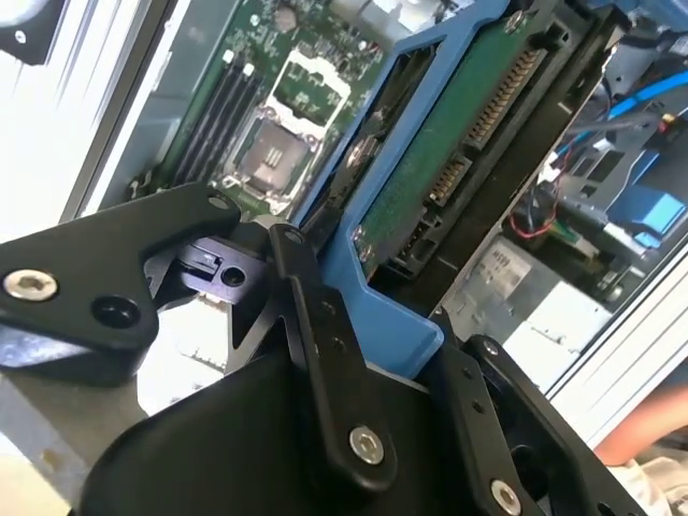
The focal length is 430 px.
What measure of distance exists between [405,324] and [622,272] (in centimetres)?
34.6

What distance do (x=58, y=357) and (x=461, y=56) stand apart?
4.81 inches

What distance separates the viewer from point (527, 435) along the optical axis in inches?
3.96

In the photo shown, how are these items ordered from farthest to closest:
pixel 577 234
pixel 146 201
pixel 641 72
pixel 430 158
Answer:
pixel 577 234, pixel 641 72, pixel 430 158, pixel 146 201

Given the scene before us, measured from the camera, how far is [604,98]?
362mm

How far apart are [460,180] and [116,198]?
0.34 meters

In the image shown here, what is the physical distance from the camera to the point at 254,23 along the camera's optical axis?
402 mm

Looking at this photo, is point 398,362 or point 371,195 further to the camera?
point 371,195

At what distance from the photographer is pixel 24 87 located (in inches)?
17.11

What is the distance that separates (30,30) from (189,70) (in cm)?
18.4

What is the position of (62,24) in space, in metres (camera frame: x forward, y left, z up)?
(0.416, 0.276, 0.229)

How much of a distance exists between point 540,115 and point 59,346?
0.11 m

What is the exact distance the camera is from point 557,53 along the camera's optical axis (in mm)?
102

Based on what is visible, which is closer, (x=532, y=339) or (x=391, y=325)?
(x=391, y=325)

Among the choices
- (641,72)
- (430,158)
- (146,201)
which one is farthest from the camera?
(641,72)

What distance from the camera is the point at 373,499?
6.1 cm

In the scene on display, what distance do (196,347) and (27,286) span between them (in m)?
0.51

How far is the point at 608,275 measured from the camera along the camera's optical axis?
378 mm

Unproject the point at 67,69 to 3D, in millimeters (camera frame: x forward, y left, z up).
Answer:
(432, 282, 192)

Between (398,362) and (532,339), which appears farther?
(532,339)

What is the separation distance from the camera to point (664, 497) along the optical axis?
2.546 ft

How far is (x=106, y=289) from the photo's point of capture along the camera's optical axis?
0.07 m

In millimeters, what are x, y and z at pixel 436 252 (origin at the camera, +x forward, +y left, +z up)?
(116, -26, 1)
